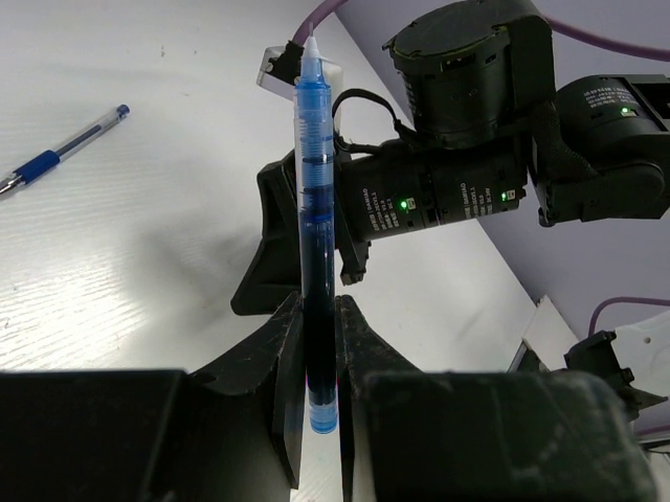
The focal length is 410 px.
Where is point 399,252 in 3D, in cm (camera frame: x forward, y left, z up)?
(51.2, -7.7, 0.6)

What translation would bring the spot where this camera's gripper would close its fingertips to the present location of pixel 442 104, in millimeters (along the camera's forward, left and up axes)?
(54, -58, 92)

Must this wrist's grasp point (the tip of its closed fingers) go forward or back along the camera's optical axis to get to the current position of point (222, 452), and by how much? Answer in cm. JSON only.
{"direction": "back", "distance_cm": 9.5}

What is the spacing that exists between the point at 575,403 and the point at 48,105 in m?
0.373

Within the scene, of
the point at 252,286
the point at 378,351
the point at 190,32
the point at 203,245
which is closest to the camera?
the point at 378,351

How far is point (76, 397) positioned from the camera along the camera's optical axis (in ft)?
0.109

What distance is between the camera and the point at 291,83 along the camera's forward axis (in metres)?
0.243

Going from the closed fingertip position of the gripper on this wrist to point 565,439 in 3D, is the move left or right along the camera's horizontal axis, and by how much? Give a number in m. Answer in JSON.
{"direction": "right", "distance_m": 0.023}

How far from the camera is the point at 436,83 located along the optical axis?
19.5cm

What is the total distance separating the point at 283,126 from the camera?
48.0 centimetres

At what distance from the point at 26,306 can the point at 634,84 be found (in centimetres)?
37.0

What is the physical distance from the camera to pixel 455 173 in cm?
23.8

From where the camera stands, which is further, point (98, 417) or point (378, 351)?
point (378, 351)

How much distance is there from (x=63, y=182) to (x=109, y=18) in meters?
0.205

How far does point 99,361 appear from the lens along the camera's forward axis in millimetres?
240

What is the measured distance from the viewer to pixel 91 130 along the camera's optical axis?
1.009ft

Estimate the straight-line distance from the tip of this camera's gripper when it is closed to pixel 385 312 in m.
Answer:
0.296

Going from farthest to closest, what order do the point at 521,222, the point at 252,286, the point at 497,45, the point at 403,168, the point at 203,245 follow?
the point at 521,222 > the point at 203,245 > the point at 252,286 > the point at 403,168 > the point at 497,45

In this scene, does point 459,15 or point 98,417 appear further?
point 459,15

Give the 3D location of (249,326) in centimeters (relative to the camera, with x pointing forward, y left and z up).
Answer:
(31.9, 6.9, -5.4)

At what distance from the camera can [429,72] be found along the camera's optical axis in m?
0.191

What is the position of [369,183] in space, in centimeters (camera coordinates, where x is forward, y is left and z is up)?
(25.2, -1.9, 4.5)

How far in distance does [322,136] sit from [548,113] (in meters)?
0.156

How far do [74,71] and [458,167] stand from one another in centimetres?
31.1

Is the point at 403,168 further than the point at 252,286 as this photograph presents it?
No

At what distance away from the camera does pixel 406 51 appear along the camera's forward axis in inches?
7.63

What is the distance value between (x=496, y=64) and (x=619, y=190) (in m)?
0.094
